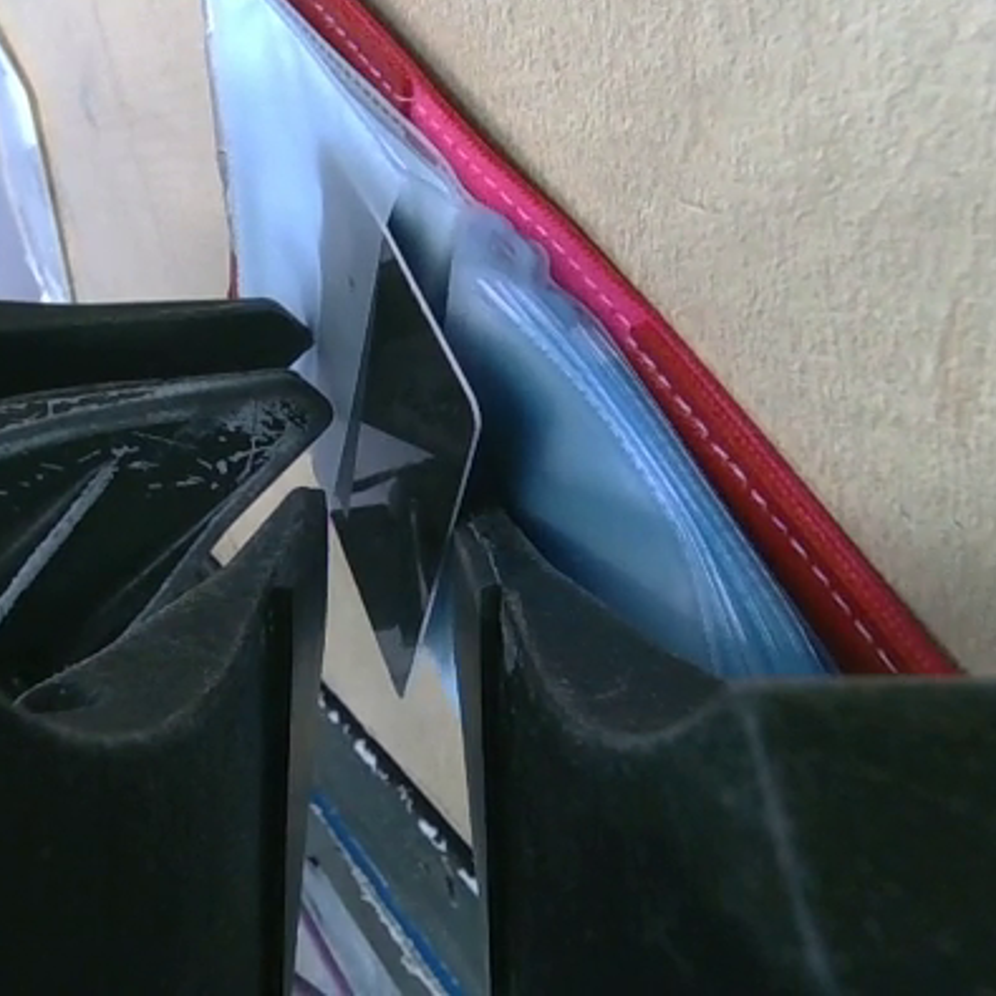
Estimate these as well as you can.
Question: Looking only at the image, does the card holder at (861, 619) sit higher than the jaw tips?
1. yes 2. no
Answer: 2. no

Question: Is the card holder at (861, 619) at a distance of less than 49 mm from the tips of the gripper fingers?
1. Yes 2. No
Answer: 2. No

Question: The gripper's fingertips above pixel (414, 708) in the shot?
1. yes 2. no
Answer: 1. yes

